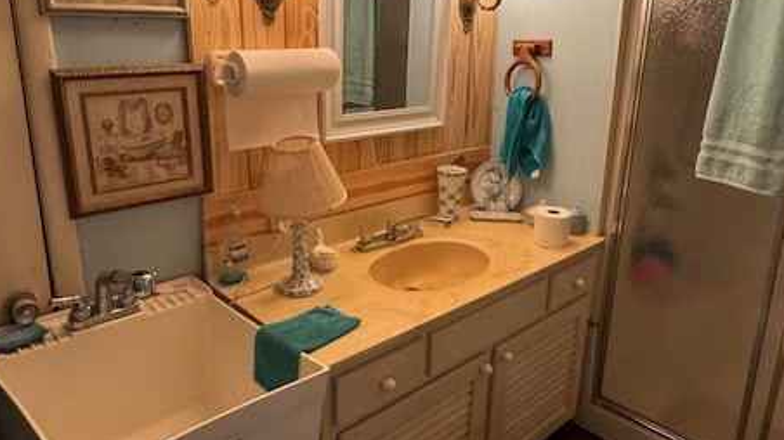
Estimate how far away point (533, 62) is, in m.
2.172
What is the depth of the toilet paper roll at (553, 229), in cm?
195.0
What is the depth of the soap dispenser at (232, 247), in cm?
162.8
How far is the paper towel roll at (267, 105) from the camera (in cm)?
157.8
